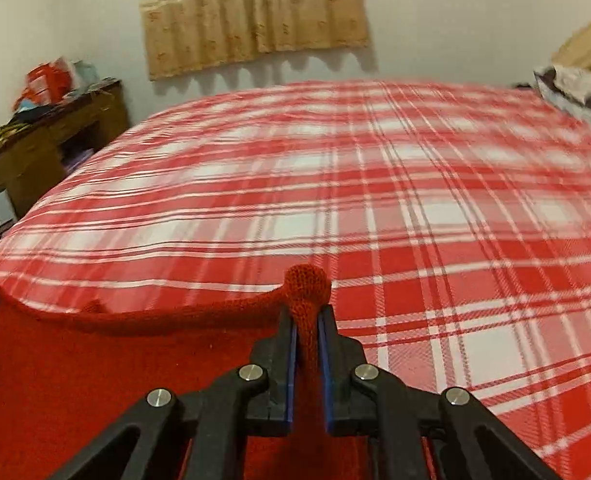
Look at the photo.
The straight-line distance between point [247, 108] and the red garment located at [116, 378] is 0.762 m.
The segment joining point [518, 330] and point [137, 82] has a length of 2.447 m.
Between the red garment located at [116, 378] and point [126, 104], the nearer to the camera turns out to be the red garment located at [116, 378].
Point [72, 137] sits 1.516 m from the camera.
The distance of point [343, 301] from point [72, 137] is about 2.147 m.
